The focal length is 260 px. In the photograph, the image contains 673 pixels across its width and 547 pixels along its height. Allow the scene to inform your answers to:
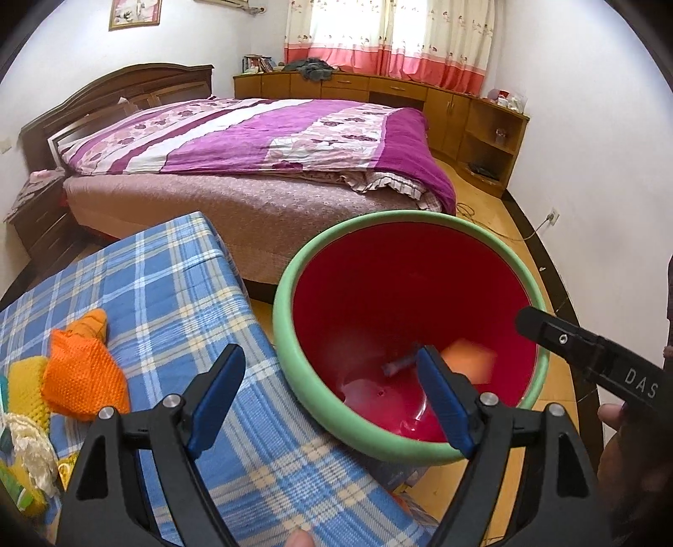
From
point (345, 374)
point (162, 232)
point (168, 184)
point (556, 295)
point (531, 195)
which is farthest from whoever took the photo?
point (531, 195)

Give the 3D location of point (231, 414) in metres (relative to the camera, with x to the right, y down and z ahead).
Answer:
(-0.068, 0.090, 0.144)

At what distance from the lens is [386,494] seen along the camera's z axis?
11.4 cm

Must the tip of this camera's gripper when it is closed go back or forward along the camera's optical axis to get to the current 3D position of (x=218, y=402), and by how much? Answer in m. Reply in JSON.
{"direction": "back", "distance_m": 0.053}

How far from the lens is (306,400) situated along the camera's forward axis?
5.40 inches

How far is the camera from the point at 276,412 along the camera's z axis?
15.0cm

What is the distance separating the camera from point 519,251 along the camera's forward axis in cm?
131.7

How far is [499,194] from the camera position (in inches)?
72.52

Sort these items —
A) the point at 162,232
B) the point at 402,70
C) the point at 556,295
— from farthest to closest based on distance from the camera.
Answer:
1. the point at 402,70
2. the point at 556,295
3. the point at 162,232

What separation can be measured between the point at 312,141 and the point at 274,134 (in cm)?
25.0

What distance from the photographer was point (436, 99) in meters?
2.011

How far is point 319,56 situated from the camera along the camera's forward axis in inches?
89.34

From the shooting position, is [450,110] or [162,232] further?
[450,110]

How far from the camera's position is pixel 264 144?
0.626 metres

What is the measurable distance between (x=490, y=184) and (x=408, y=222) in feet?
7.090

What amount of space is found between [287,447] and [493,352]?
23.0 centimetres

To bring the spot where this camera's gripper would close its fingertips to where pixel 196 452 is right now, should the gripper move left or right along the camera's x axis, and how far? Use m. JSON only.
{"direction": "left", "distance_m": 0.040}

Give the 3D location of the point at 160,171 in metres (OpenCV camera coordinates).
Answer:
(-0.596, -0.368, 0.689)

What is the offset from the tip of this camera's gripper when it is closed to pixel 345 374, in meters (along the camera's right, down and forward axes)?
(0.018, 0.111, 0.242)

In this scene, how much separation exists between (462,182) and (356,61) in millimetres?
1933

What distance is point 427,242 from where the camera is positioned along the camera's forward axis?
28.0 centimetres

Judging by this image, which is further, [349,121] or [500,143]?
[500,143]

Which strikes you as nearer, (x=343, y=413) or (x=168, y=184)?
(x=343, y=413)

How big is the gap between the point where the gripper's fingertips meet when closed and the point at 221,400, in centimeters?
6.6

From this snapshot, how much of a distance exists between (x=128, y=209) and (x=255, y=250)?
598mm

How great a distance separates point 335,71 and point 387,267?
294.1 cm

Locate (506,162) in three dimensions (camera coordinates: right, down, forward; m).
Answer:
(1.517, -1.017, 1.734)
